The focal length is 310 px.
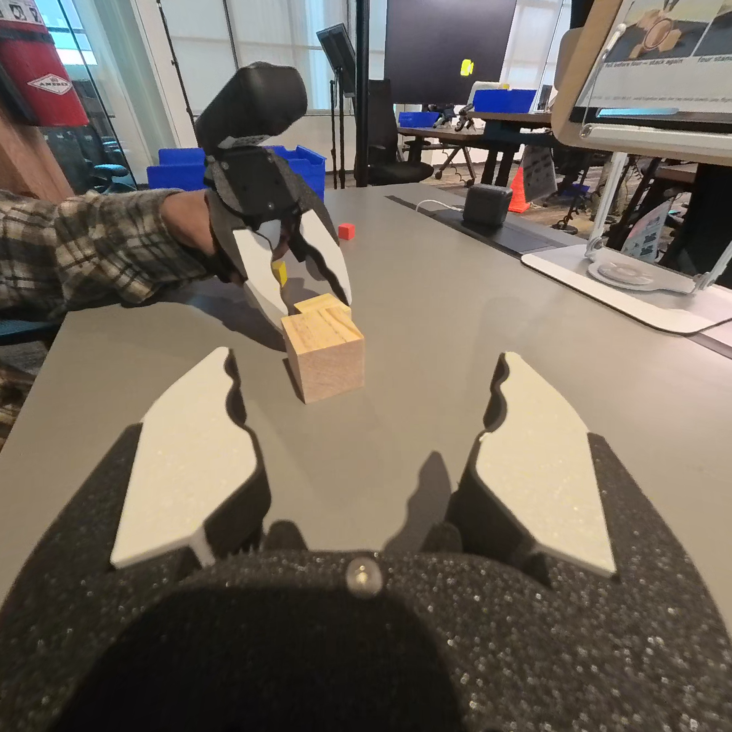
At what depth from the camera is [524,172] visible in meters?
2.53

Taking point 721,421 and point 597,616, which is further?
point 721,421

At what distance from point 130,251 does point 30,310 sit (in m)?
0.16

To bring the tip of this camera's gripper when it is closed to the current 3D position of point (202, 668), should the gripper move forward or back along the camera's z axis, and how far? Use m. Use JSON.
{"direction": "back", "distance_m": 0.103}

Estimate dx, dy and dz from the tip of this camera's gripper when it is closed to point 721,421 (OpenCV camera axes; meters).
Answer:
(0.269, 0.052, 0.089)

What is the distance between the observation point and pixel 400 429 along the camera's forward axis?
8.82 inches

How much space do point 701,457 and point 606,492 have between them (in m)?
0.23

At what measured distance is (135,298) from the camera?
0.34 metres

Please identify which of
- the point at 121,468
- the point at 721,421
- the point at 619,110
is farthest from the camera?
the point at 619,110

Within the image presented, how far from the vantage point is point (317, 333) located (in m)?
0.23

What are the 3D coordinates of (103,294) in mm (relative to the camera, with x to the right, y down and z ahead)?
(-296, -80, 346)

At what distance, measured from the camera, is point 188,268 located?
0.33 m

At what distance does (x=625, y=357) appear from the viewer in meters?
0.29

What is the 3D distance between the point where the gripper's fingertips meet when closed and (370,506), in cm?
9.9

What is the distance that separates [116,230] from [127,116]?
486.0cm

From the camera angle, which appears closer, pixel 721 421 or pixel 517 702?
pixel 517 702

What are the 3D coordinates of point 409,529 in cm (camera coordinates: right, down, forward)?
(2.4, 9.1, 17.2)

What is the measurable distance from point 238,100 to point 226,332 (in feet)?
0.63

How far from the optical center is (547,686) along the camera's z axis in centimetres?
3.9

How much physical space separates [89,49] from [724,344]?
533.5 centimetres

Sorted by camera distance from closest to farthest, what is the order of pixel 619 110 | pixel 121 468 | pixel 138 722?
1. pixel 138 722
2. pixel 121 468
3. pixel 619 110

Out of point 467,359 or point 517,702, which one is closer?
point 517,702

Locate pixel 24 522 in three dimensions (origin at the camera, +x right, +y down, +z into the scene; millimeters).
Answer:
(-191, 88, 172)

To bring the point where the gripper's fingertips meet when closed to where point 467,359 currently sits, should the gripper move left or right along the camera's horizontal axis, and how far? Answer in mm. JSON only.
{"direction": "right", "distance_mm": 95}

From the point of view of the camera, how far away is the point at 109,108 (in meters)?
3.39

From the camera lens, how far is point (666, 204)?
1.27 metres

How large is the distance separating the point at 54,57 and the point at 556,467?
38.48 inches
